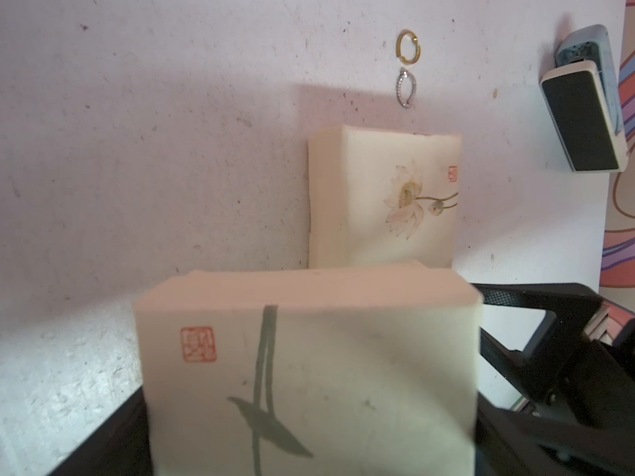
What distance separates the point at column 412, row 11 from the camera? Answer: ~7.4 inches
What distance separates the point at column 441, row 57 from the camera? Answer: ~8.3 inches
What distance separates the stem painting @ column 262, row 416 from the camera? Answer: ~3.0 inches
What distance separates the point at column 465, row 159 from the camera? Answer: ~9.6 inches
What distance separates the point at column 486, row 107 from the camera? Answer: ~9.9 inches
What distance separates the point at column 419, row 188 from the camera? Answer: ~6.3 inches
